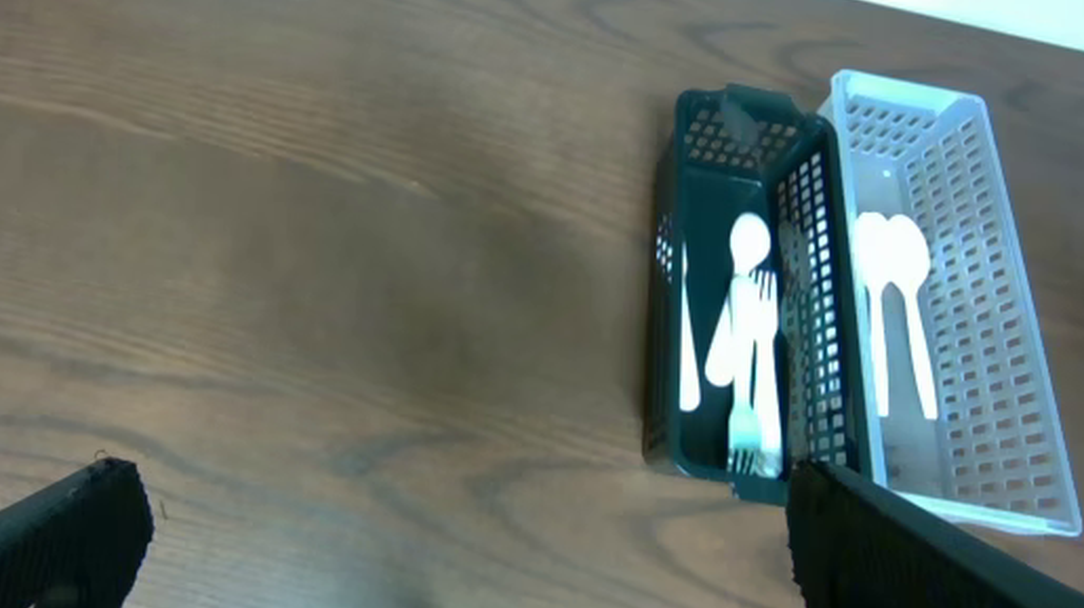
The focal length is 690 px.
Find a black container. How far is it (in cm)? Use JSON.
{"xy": [752, 152], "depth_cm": 56.4}
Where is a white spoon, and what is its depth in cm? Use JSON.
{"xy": [910, 255], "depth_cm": 55.7}
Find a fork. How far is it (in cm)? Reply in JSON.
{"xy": [741, 426], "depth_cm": 49.3}
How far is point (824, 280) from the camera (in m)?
0.491
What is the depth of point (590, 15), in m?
0.663
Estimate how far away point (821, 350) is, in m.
0.475
